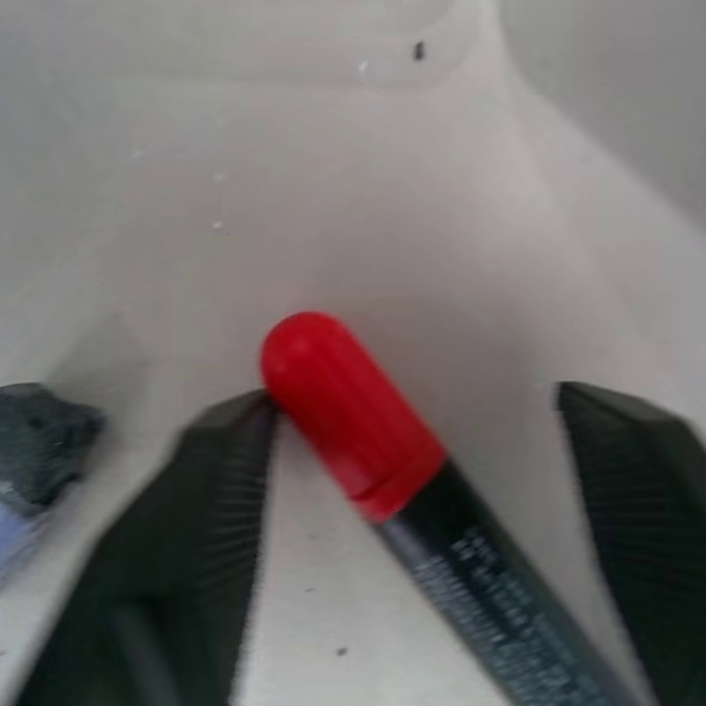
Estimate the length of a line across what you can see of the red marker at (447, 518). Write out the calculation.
Actual span ≈ 1.7 cm
Endpoints: (398, 557), (476, 496)
Span in pixels = √((476 − 398)² + (557 − 496)²) = 99 px
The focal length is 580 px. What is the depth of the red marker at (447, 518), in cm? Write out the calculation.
Depth = focal length × actual span ÷ span in pixels = 580 × 1.7 ÷ 99 = 10.0 cm
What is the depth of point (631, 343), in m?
0.117
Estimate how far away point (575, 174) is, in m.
0.115
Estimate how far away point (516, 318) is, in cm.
11.4
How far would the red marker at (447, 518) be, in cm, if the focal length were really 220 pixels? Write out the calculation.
Depth = focal length × actual span ÷ span in pixels = 220 × 1.7 ÷ 99 = 3.8 cm
